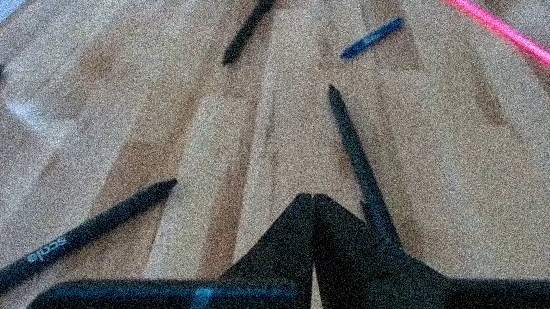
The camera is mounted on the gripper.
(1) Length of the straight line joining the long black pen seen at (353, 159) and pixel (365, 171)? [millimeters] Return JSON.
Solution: {"answer_mm": 12}
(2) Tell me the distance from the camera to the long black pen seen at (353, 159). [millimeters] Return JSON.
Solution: {"answer_mm": 215}
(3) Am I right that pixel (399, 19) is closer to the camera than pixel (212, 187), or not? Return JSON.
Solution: {"answer": false}
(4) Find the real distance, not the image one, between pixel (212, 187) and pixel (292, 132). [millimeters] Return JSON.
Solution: {"answer_mm": 67}
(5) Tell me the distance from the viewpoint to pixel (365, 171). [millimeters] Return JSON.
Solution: {"answer_mm": 206}
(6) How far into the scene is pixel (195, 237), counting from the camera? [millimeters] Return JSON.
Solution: {"answer_mm": 191}
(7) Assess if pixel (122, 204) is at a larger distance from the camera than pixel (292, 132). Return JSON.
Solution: {"answer": false}
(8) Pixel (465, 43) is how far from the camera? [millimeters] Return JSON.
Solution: {"answer_mm": 308}
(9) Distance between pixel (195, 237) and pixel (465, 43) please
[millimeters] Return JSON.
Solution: {"answer_mm": 284}
